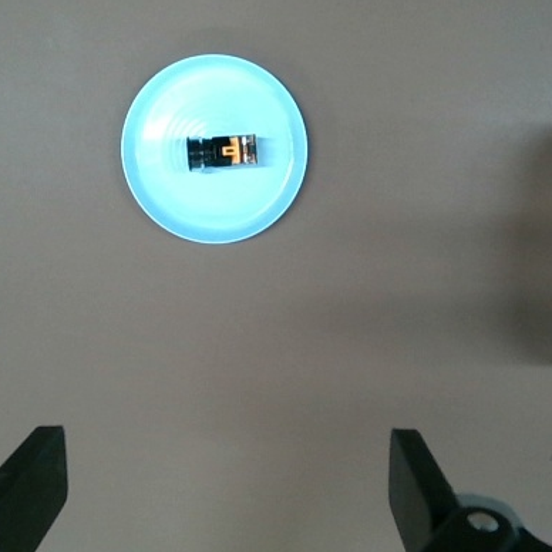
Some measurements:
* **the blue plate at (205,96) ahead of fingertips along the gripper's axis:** 407 millimeters
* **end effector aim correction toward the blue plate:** 47 millimeters to the left, 183 millimeters up
